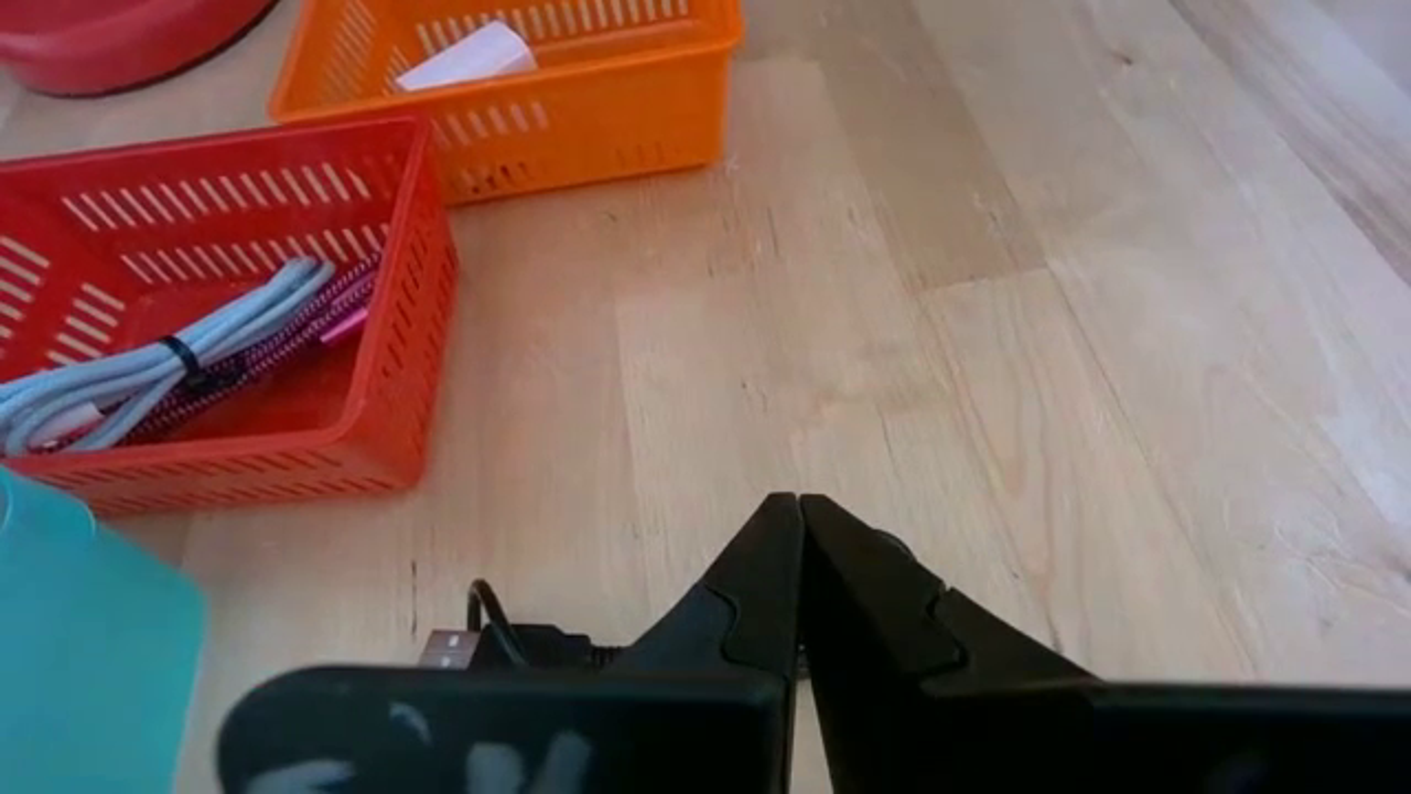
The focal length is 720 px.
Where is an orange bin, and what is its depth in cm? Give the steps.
Position in the image: (614, 113)
Opposite edges: (272, 101), (724, 101)
Apparent size = 724 - 272 = 452 px
Physical size ≈ 14.5 cm
Depth = focal length · physical size / apparent size = 720 · 14.5 / 452 = 23.1 cm
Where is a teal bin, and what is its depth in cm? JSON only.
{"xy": [100, 607], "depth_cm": 16.6}
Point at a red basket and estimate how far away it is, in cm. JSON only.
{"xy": [155, 228], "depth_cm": 24.2}
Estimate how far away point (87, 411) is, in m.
0.196
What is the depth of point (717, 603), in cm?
7.0
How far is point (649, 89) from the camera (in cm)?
22.6
